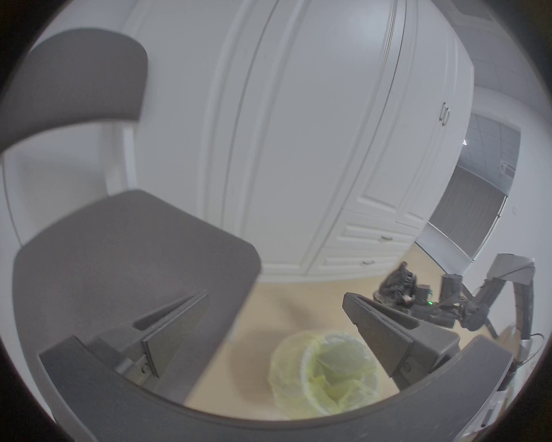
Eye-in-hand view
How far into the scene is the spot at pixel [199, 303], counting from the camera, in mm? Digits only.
80
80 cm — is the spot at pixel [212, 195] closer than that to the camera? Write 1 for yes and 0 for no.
1
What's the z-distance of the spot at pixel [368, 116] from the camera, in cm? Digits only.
34.4
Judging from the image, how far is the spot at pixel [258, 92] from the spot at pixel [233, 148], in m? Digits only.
0.150
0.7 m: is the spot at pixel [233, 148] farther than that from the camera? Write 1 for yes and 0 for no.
0
